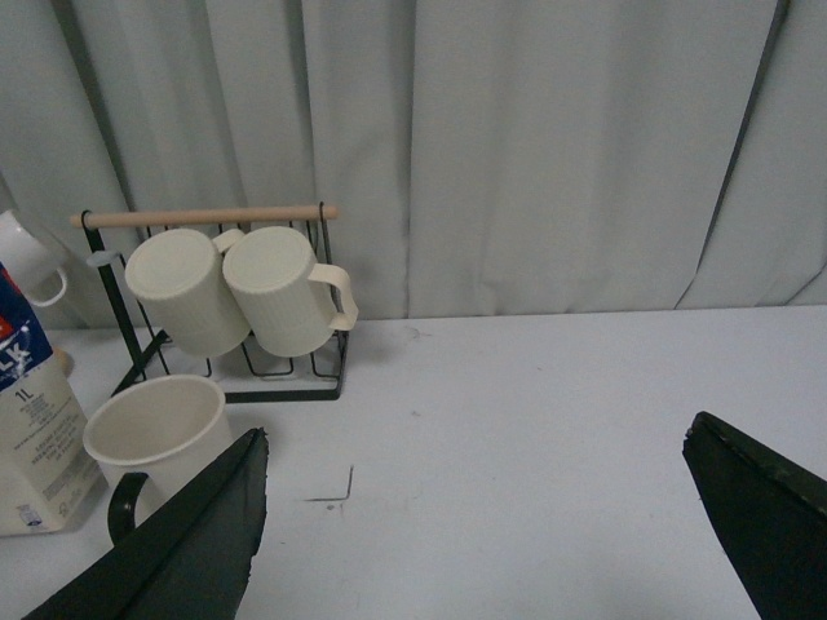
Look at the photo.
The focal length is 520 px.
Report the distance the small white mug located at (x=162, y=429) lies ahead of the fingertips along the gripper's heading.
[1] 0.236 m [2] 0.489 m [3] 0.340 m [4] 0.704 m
[1]
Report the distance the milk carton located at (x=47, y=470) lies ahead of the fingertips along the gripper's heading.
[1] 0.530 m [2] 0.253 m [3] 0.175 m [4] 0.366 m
[3]
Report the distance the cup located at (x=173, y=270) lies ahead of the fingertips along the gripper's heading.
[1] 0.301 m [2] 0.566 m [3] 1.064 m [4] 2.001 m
[1]
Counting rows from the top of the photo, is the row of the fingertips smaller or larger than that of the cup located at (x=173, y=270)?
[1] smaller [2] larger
[2]
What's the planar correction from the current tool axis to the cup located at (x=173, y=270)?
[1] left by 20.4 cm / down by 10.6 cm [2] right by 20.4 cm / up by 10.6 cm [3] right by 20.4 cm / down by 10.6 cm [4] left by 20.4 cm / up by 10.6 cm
[1]
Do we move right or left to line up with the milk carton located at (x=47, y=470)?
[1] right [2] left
[2]
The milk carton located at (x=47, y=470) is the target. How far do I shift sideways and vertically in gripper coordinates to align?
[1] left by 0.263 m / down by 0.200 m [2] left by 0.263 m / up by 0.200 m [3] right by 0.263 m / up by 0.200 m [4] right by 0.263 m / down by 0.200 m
[1]
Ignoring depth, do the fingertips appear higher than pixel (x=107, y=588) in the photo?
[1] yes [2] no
[1]
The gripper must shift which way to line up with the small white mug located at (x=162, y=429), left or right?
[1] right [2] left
[2]
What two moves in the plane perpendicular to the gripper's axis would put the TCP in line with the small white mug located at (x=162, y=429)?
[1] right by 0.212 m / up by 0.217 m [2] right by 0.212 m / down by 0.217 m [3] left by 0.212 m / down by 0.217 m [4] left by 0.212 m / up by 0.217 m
[3]
